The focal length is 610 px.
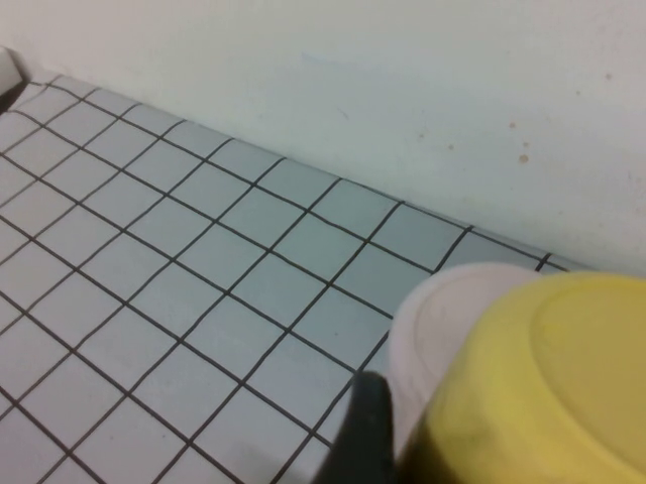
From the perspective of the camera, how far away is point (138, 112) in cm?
48.9

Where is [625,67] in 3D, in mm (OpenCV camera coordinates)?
(137, -81, 271)

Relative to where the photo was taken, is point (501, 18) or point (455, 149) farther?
point (455, 149)

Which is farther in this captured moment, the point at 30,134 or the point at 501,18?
the point at 30,134

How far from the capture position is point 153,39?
1.428ft

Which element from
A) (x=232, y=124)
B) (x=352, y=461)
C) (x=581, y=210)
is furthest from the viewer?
(x=232, y=124)

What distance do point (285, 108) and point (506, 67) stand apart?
0.156m

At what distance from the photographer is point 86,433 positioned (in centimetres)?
31.1

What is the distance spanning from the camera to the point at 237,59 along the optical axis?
40.2cm

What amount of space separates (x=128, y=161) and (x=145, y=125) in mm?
42

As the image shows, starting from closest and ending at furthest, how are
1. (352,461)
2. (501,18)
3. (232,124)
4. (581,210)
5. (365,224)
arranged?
(352,461) → (501,18) → (581,210) → (365,224) → (232,124)

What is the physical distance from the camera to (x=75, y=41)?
490 mm

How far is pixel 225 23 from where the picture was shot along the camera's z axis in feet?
1.264

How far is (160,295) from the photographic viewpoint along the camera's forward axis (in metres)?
0.365

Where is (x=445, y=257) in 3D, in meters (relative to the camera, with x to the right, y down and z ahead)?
(0.078, 0.005, 0.365)

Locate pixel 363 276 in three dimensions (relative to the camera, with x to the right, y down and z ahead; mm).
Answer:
(29, 16, 361)

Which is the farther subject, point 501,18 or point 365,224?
point 365,224

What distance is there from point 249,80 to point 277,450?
9.47 inches

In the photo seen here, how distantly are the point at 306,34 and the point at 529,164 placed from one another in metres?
0.147

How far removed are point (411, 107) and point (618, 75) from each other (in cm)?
11.0

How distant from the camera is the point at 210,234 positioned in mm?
395

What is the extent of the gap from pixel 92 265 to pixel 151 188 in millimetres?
74

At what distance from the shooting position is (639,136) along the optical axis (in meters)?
0.289
